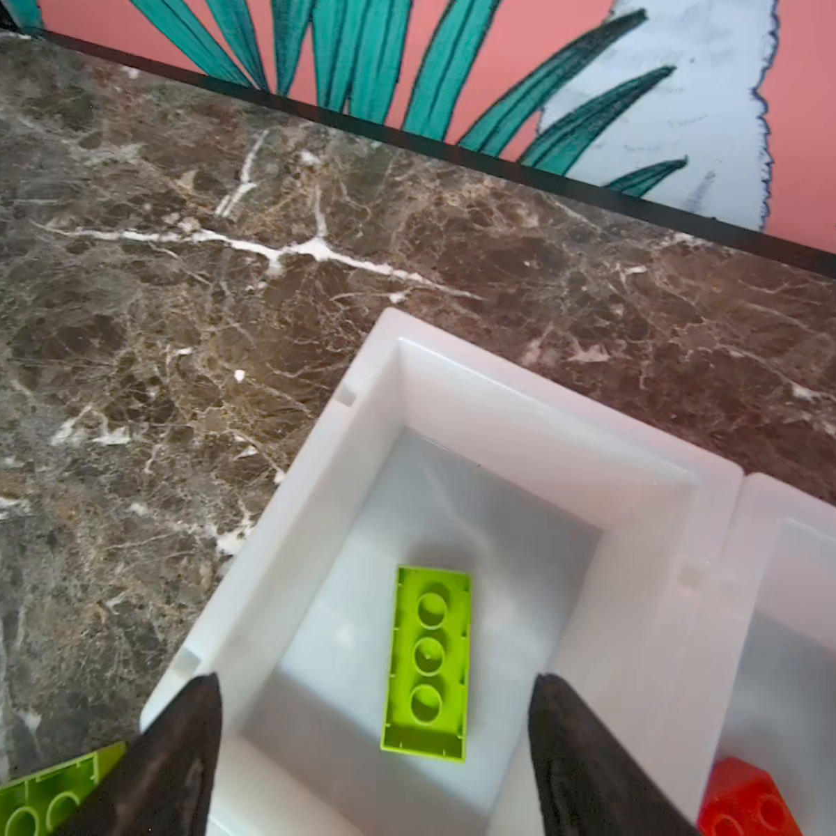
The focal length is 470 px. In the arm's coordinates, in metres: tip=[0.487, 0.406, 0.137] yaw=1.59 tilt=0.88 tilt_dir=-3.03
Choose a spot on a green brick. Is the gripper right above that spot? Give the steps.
Green brick: at (429, 646)
Where the gripper would land: (393, 676)
Error right in the picture ~ 0.014 m
Error up in the picture ~ 0.010 m
Picture right, in the arm's axes = (cos(yaw), sin(yaw)) = (cos(1.59), sin(1.59)) = (-0.019, 1.000)
Picture up, in the arm's axes = (-sin(yaw), cos(yaw)) = (-1.000, -0.019)
Move = error right * picture right + error up * picture up = 0.014 * (-0.019, 1.000) + 0.010 * (-1.000, -0.019) = (-0.010, 0.014) m
Target = tip + move = (0.487, 0.406) + (-0.010, 0.014) = (0.477, 0.420) m
Length of the move = sqrt((-0.010)**2 + 0.014**2) = 0.017 m
Lined up (within 0.02 m)? 0.017 < 0.02, so yes
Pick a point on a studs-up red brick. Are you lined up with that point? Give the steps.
Studs-up red brick: at (745, 808)
Where the gripper would land: (393, 676)
Error right in the picture ~ 0.114 m
Error up in the picture ~ -0.037 m
Picture right, in the arm's axes = (cos(yaw), sin(yaw)) = (cos(1.59), sin(1.59)) = (-0.019, 1.000)
Picture up, in the arm's axes = (-sin(yaw), cos(yaw)) = (-1.000, -0.019)
Move = error right * picture right + error up * picture up = 0.114 * (-0.019, 1.000) + (-0.037) * (-1.000, -0.019) = (0.035, 0.115) m
Target = tip + move = (0.487, 0.406) + (0.035, 0.115) = (0.522, 0.521) m
Length of the move = sqrt(0.035**2 + 0.115**2) = 0.120 m
Lined up (within 0.02 m)? 0.120 >= 0.02, so no
